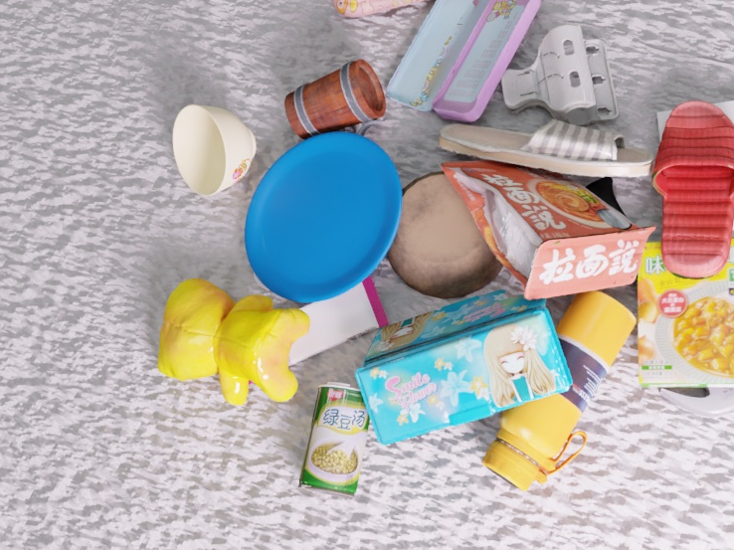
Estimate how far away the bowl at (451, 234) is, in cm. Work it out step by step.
Edge pixels: (408, 184), (472, 293)
True size: about 15.6 cm
Apparent size = sqrt((472 - 408)^2 + (293 - 184)^2) = 126 px
Focal length: about 910 px
Distance from the camera = focal length * true size / apparent size = 910 * 15.6 / 126 = 112.7 cm
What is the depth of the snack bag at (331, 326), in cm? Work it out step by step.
Edge pixels: (289, 354), (385, 311)
True size: about 12.9 cm
Apparent size = sqrt((385 - 289)^2 + (354 - 311)^2) = 105 px
Distance from the camera = focal length * true size / apparent size = 910 * 12.9 / 105 = 111.8 cm
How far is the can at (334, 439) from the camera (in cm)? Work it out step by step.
Edge pixels: (349, 385), (327, 490)
True size: about 12.4 cm
Apparent size = sqrt((349 - 327)^2 + (490 - 385)^2) = 107 px
Distance from the camera = focal length * true size / apparent size = 910 * 12.4 / 107 = 105.5 cm
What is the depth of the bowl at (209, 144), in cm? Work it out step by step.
Edge pixels: (209, 106), (209, 195)
True size: about 11.8 cm
Apparent size = 195 - 106 = 89 px
Distance from the camera = focal length * true size / apparent size = 910 * 11.8 / 89 = 120.7 cm
